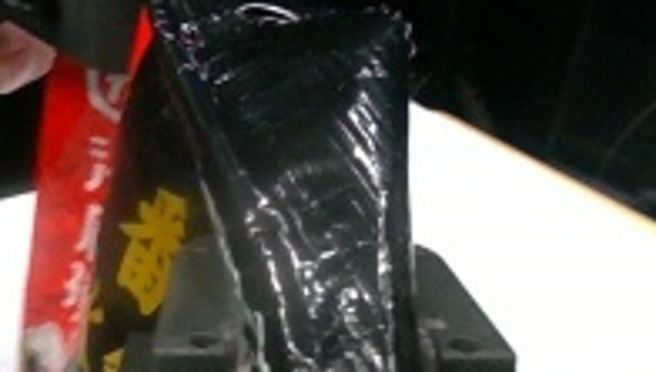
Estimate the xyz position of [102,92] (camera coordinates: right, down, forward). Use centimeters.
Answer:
(-5.1, -2.1, 16.2)

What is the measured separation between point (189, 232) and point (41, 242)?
0.340 feet

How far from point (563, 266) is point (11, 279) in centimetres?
36.0

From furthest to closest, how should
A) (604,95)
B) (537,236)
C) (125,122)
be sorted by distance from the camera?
1. (604,95)
2. (537,236)
3. (125,122)

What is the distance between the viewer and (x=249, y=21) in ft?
0.361

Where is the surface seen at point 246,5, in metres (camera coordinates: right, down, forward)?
(-0.013, -0.027, 0.113)

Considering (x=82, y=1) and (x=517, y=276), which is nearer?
(x=82, y=1)

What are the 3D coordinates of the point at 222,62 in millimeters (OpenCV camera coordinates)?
(-15, -17, 101)

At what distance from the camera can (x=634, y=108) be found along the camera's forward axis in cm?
168.7

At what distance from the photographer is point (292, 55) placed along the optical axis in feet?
0.341

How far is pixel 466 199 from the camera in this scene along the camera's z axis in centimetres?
56.7

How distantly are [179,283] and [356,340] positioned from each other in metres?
0.023

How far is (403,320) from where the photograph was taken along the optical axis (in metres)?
0.082

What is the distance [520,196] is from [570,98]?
1266 mm

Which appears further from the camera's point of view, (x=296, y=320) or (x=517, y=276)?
(x=517, y=276)

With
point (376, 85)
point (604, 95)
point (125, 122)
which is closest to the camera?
point (376, 85)

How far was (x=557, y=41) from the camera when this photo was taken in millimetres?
1720

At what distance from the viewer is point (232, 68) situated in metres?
0.100

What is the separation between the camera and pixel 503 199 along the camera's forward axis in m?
0.570

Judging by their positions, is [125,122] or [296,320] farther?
[125,122]

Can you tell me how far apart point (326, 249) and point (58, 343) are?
0.462 ft

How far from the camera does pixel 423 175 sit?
0.596 metres

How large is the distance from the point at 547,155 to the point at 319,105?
1810mm
